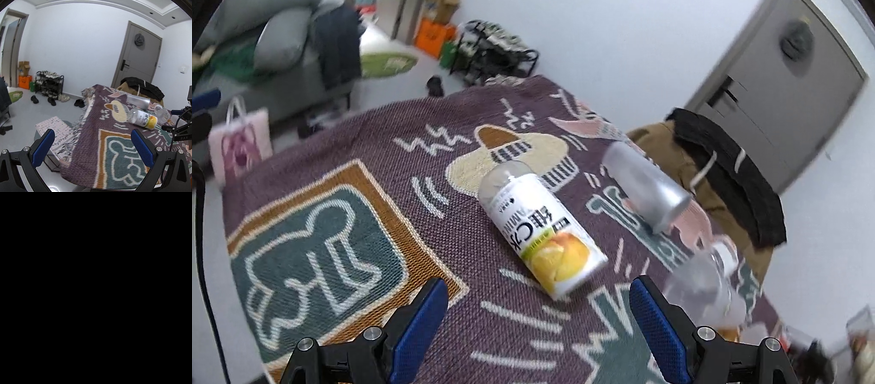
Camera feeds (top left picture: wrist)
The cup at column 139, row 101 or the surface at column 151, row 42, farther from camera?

surface at column 151, row 42

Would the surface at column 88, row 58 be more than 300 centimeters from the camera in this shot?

no

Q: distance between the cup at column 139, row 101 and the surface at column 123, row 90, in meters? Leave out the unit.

0.319

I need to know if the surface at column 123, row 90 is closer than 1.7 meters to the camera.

yes

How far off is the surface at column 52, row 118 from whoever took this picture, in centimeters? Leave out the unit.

69.3

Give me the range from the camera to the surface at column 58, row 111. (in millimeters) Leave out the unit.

1494

